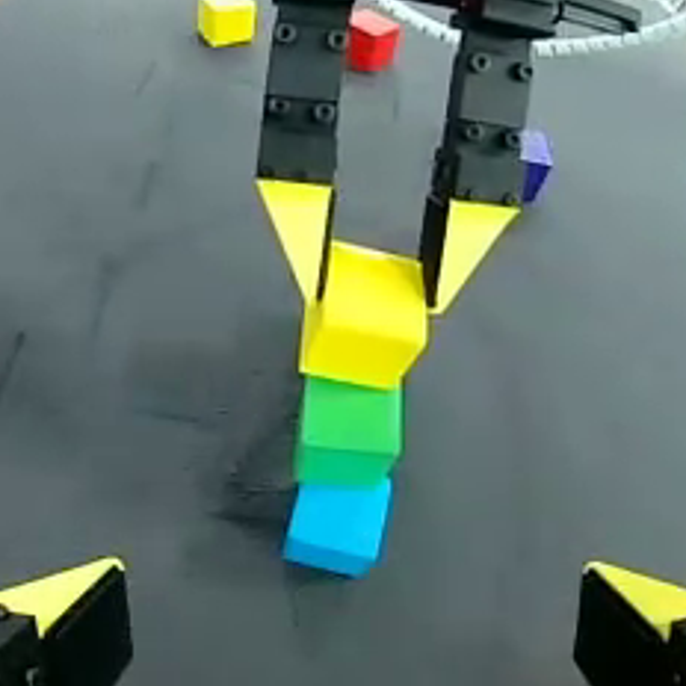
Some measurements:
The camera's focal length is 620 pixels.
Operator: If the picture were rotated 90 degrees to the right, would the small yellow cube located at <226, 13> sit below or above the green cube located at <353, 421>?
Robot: Above.
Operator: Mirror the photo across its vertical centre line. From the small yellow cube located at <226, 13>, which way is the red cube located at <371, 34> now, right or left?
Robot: Left.
